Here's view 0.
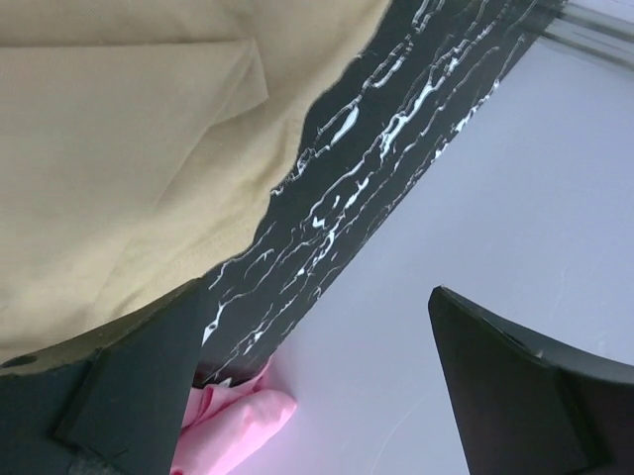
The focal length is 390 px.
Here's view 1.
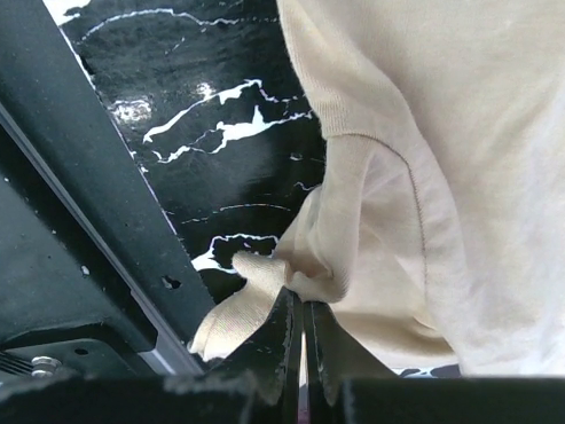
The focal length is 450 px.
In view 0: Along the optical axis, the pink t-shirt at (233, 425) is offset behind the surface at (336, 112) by 0.091m.
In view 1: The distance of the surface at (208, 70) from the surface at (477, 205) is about 0.105m.
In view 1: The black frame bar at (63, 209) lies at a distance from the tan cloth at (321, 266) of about 0.107m.
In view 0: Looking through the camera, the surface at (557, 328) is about 0.348m away.
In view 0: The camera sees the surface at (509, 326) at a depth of 0.098m.
